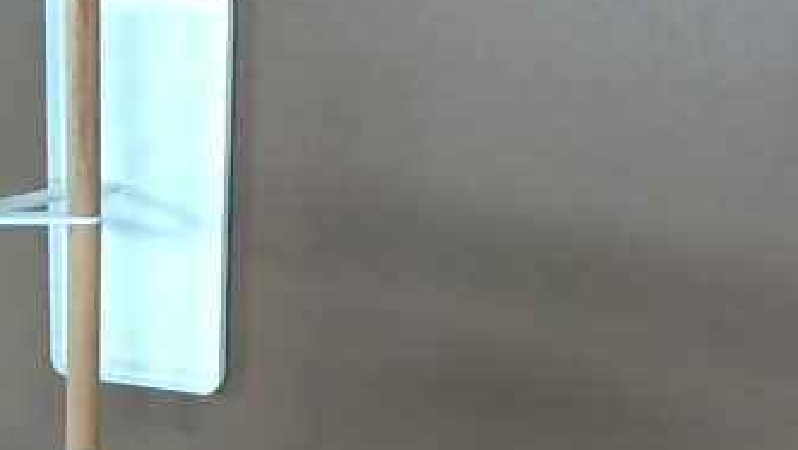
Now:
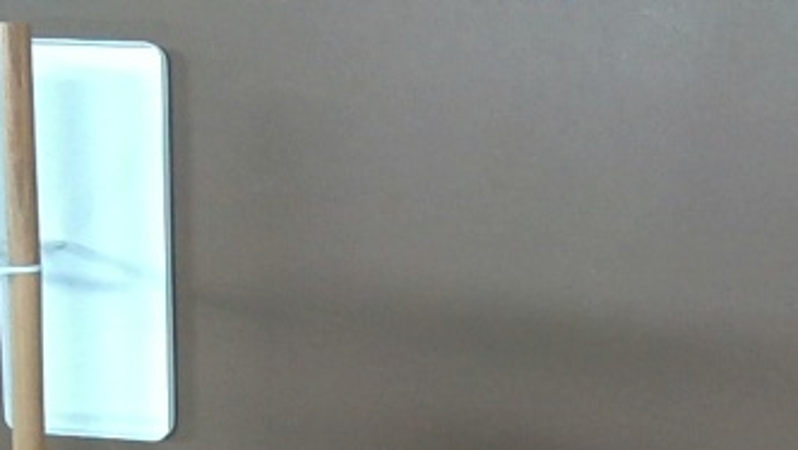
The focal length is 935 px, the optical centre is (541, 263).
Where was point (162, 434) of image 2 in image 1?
[211, 387]
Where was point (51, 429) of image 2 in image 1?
[104, 380]
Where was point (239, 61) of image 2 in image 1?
[310, 6]
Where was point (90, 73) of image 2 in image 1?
[151, 8]
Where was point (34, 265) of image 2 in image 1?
[94, 217]
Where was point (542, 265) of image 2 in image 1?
[616, 242]
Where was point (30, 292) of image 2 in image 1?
[89, 244]
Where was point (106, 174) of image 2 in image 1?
[166, 117]
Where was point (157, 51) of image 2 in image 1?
out of view
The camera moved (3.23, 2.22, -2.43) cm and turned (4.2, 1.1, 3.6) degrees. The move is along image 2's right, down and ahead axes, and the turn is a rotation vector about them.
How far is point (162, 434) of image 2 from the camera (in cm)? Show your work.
Same point in image 1: (211, 387)
Lens distortion: small
Without the rotation = (211, 387) rotated by (-4.2, -1.1, -3.6) degrees = (197, 480)
Shift in y = 480 - 434 = 46 px
Pixels from centre = 480 - 263 = 217 px
Depth = (focal length * move down - pixels from centre * move ahead) / shift = (935 * 2.22 - 217 * (-2.43)) / 46 = (2075.7 - (-527.31)) / 46 = 2603.01 / 46 = 56.6 cm
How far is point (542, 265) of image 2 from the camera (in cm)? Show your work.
Same point in image 1: (616, 242)
Lens distortion: small
Without the rotation = (616, 242) rotated by (-4.2, -1.1, -3.6) degrees = (599, 306)
Shift in x = 599 - 542 = 57 px
Pixels from centre = 599 - 541 = 58 px
Depth = (focal length * move right - pixels from centre * move ahead) / shift = (935 * 3.23 - 58 * (-2.43)) / 57 = (3020.05 - (-140.94)) / 57 = 3160.99 / 57 = 55.5 cm
